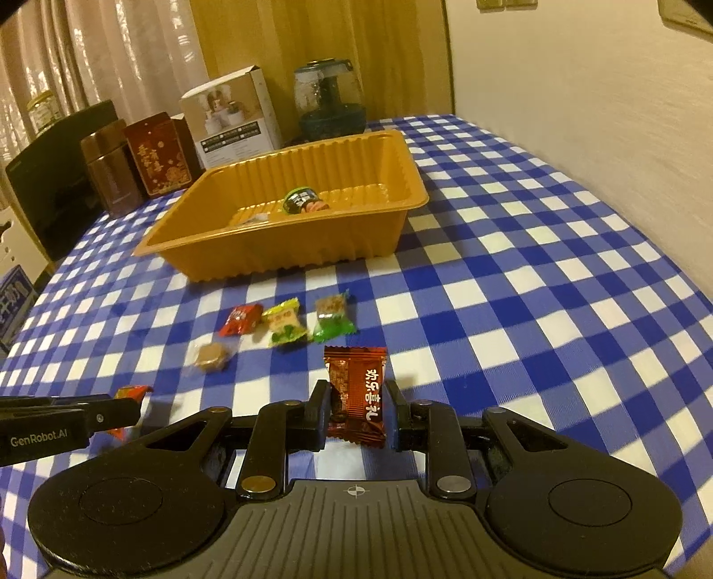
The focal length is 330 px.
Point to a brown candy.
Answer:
(358, 396)

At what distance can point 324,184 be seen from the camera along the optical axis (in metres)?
0.409

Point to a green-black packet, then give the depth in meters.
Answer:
(302,200), 0.367 meters

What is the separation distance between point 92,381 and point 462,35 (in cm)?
80.4

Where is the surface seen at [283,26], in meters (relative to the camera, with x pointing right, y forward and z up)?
(-0.142, 0.464, 0.546)

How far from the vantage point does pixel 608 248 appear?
0.256 metres

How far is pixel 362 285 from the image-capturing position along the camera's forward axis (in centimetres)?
27.3

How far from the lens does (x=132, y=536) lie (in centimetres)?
3.6

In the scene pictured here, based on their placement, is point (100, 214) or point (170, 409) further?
point (100, 214)

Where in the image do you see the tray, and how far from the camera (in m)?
(268, 250), 0.282 m

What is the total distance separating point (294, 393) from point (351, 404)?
7.6 centimetres

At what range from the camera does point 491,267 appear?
0.863ft

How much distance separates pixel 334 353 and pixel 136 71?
5.453 feet

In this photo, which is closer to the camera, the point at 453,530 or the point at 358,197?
the point at 453,530

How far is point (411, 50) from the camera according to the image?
1.760 ft

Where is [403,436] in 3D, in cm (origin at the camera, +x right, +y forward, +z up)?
(1.3, 8.7, -3.5)

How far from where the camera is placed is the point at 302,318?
25.7 centimetres

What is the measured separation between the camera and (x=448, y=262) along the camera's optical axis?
27.7 cm

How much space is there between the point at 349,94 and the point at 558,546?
0.621m
